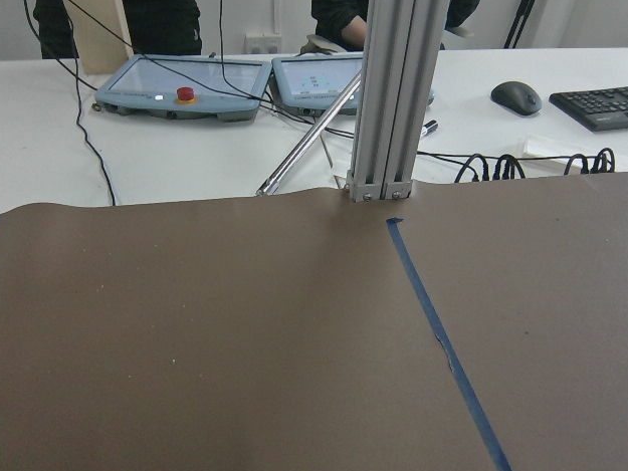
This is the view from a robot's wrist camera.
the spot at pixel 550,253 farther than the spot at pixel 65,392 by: 13.4 cm.
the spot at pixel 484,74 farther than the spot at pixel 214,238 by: 61.1 cm.
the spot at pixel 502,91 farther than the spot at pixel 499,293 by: 52.6 cm.
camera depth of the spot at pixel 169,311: 38.9 cm.
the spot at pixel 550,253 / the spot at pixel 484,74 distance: 73.4 cm.
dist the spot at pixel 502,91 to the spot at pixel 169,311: 83.1 cm.
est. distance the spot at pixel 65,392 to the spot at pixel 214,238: 18.6 cm.
